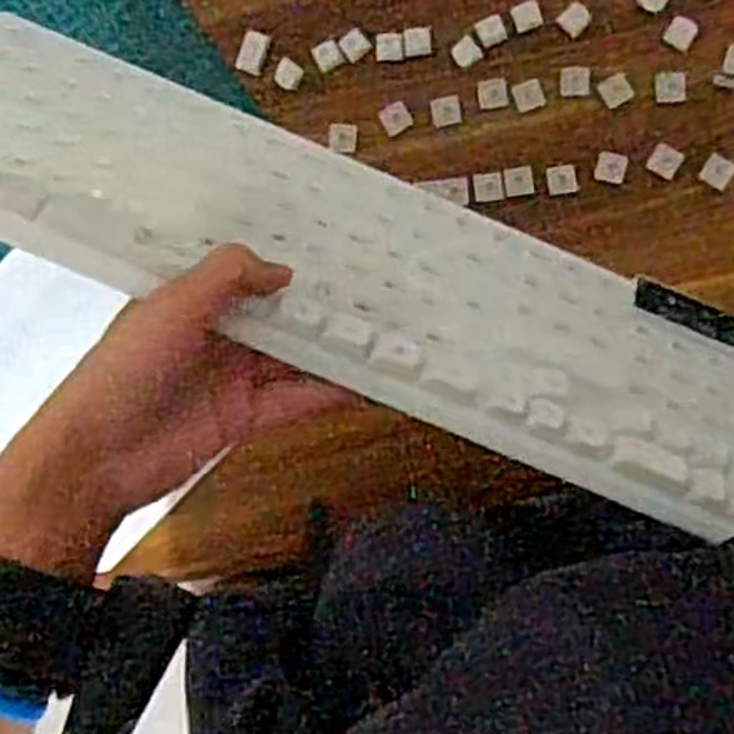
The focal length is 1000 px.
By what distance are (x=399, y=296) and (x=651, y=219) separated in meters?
0.27

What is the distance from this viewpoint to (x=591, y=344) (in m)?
0.49

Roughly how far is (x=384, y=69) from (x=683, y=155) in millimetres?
202

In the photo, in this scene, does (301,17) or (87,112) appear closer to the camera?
(87,112)

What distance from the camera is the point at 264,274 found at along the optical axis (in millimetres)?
431

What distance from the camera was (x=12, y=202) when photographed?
420 millimetres

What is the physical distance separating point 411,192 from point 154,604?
23.8cm

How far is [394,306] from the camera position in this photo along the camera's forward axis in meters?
0.46

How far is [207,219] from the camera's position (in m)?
0.46

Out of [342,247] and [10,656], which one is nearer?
[10,656]

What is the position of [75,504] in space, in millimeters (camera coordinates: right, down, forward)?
(-118, 56, 401)

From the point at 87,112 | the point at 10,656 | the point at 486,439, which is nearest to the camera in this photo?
the point at 10,656

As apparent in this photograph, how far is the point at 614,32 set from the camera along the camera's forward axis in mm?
650

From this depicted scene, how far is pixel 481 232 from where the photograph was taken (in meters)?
0.51

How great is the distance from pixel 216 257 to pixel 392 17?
1.028 feet

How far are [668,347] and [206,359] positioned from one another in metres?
0.23

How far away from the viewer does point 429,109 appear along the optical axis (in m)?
0.66

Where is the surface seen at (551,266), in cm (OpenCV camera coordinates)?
(9.3, -5.1, 51.1)

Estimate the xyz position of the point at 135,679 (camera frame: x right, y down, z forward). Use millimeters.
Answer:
(-94, 127, 408)

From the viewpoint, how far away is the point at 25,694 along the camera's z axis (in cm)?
39.6

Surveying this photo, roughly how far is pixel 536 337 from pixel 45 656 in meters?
0.26

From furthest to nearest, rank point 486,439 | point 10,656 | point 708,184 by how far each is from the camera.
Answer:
point 708,184
point 486,439
point 10,656
